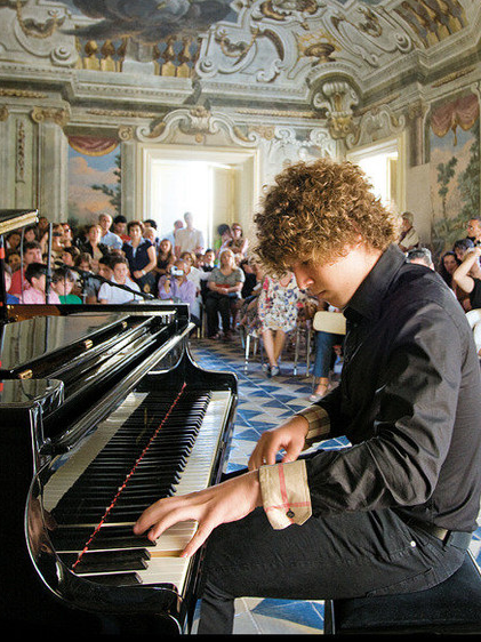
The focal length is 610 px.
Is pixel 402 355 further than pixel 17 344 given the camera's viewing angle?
No

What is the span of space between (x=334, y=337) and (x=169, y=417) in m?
3.66

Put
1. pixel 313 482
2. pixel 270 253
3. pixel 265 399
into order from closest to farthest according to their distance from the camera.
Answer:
pixel 313 482 < pixel 270 253 < pixel 265 399

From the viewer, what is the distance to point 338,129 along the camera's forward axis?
38.6ft

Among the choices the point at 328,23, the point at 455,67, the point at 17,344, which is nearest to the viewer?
the point at 17,344

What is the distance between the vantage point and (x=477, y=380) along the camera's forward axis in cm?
111

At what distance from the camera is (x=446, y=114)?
31.2 ft

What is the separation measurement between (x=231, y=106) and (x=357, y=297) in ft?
36.5

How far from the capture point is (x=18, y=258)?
21.8ft

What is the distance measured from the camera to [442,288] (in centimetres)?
110

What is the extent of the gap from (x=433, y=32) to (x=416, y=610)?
9.44m

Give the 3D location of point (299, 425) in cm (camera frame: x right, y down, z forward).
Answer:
(14, 25, 145)

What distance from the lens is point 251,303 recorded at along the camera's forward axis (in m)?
6.75

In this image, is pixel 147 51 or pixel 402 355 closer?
pixel 402 355

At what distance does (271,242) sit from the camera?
118 cm

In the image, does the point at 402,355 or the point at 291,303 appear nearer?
the point at 402,355

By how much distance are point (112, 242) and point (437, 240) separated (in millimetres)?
5164

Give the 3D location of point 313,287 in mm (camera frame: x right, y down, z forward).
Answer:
(149, -69, 1235)

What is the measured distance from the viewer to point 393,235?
1.23 m

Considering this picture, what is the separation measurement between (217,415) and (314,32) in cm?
1078

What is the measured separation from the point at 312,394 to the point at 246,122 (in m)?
7.80

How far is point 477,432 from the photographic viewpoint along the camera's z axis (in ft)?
3.68

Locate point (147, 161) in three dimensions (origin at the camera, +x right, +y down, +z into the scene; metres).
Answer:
(-1.68, -2.90, 10.99)
